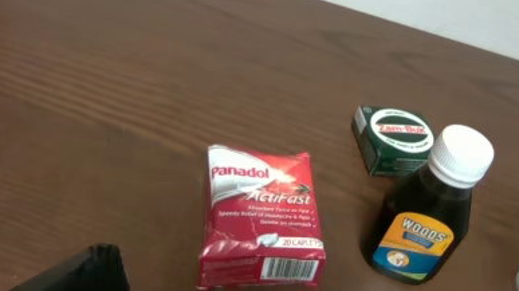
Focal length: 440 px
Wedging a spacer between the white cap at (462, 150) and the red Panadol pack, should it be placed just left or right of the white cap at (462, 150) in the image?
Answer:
left
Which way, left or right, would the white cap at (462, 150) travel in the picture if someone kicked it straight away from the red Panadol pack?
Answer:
right
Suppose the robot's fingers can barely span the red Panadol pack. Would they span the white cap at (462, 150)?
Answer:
yes
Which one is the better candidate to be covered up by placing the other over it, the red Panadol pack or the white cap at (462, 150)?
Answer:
the white cap
